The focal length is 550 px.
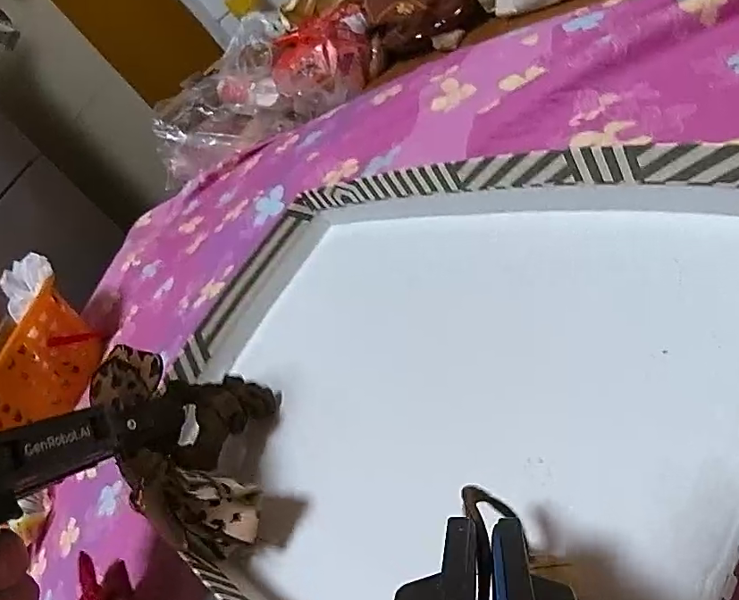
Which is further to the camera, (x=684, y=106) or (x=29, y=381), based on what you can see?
(x=29, y=381)

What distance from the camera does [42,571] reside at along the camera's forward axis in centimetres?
39.6

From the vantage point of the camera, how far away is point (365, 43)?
811 millimetres

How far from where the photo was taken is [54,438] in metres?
0.184

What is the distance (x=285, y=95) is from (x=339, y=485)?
29.88 inches

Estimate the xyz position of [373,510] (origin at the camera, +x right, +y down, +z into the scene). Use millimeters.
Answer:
(0, 82, 205)

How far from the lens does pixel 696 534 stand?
0.123 meters

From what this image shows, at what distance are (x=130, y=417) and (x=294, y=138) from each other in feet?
1.738

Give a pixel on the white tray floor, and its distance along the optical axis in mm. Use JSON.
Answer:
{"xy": [537, 352], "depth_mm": 206}

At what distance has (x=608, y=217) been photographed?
23.1 centimetres

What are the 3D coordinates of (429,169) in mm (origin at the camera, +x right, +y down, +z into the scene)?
(30, -71, 291)

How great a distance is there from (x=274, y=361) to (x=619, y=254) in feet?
0.678

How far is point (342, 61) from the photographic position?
801mm

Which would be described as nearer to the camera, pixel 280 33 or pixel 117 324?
pixel 117 324

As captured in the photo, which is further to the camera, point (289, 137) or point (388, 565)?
point (289, 137)

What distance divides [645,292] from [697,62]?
0.206 m

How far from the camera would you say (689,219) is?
0.200 m

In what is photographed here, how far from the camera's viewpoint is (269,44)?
908 millimetres
